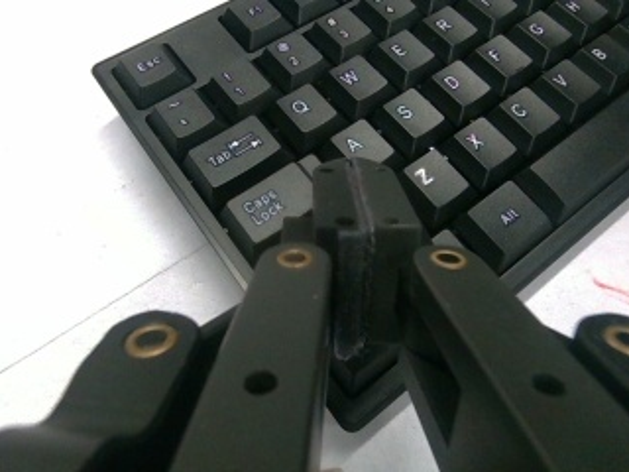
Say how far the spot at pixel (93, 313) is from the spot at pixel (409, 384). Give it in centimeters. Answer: About 8.5 cm, straight-line.
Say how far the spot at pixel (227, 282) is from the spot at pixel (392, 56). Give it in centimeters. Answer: About 8.3 cm, straight-line.
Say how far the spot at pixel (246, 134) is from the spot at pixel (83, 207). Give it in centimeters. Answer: About 5.6 cm, straight-line.
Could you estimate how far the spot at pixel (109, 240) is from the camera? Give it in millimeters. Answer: Estimated at 124 mm.
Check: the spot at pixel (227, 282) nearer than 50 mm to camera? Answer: No.
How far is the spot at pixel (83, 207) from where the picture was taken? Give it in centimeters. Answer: The spot at pixel (83, 207) sits about 12.9 cm away.
